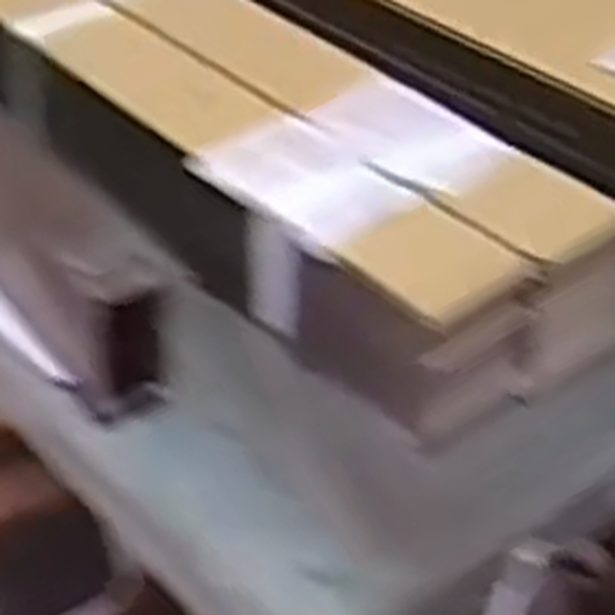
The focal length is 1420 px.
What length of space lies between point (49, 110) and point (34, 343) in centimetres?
19.3

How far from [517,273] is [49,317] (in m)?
0.251

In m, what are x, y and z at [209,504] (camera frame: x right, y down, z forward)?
(-0.049, 0.096, 0.704)

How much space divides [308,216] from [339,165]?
1.79 inches

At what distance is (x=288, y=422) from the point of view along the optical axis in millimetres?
738

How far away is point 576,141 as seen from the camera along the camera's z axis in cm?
83.9

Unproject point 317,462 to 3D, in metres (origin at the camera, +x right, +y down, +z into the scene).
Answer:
(0.004, 0.076, 0.716)

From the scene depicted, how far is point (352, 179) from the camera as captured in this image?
751mm

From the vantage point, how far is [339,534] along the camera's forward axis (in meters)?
0.672

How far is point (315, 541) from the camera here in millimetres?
680

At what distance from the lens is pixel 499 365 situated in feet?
2.397

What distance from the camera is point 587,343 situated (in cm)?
73.7

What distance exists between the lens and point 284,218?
732 mm

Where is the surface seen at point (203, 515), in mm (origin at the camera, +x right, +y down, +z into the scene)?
(-51, 101, 698)

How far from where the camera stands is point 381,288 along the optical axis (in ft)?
2.255

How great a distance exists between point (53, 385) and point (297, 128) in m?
0.195

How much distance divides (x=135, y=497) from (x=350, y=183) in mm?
197

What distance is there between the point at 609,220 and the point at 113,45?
34.1 centimetres
